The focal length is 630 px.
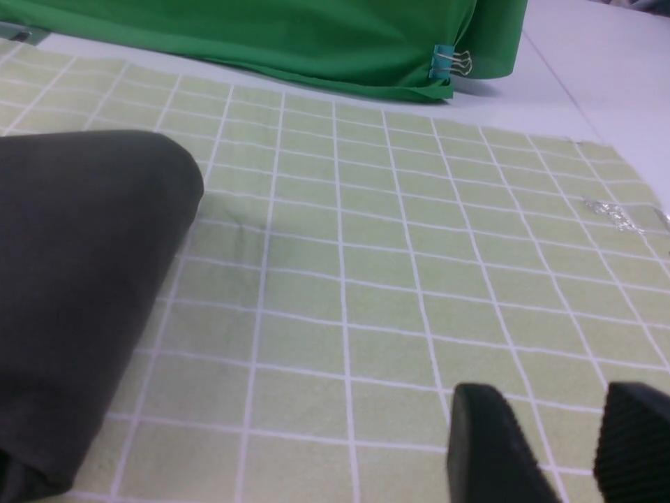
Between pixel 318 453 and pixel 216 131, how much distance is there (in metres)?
0.328

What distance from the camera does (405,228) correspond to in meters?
0.451

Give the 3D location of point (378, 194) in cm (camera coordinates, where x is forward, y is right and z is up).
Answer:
(48.6, 3.3, 4.4)

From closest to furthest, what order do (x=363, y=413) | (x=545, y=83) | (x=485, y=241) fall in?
1. (x=363, y=413)
2. (x=485, y=241)
3. (x=545, y=83)

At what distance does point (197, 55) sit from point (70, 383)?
493 millimetres

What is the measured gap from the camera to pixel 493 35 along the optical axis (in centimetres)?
68.7

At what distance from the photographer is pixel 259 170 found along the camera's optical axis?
1.591 ft

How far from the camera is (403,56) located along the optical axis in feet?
2.188

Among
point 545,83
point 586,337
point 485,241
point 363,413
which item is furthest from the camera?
point 545,83

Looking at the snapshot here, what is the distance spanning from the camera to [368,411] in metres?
0.303

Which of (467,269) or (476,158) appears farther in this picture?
(476,158)

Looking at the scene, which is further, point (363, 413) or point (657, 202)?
point (657, 202)

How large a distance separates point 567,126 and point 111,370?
1.886 ft

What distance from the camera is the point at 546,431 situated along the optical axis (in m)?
0.310

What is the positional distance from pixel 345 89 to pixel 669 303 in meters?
0.379

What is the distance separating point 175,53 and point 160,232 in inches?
15.43

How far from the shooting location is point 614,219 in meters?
0.516

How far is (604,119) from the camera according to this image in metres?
0.729

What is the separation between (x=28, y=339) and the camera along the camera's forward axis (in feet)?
0.811

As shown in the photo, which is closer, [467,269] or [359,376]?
[359,376]

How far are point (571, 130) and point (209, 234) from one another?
0.447 metres

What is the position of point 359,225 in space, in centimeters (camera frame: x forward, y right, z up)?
(44.4, 1.7, 1.8)

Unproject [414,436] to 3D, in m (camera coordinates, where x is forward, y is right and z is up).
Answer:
(0.295, 0.037, -0.086)
